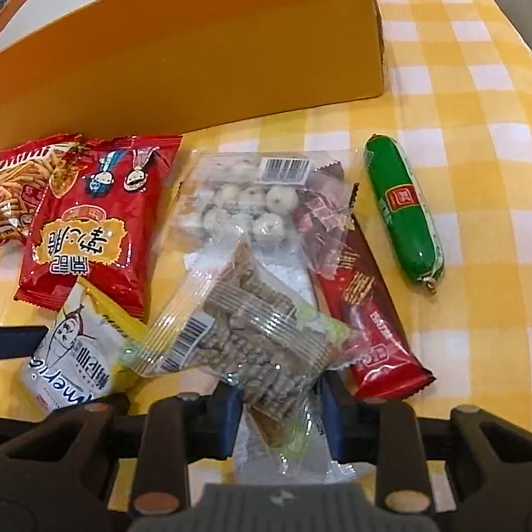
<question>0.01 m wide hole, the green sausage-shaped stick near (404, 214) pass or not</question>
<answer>No</answer>
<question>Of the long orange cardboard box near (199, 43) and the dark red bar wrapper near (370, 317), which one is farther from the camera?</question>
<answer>The long orange cardboard box</answer>
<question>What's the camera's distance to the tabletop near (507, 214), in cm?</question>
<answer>Approximately 19.8 cm</answer>
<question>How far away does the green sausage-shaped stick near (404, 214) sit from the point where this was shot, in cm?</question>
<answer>Approximately 19.1 cm</answer>
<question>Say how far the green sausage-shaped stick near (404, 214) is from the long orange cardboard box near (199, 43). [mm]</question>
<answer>Approximately 147 mm</answer>
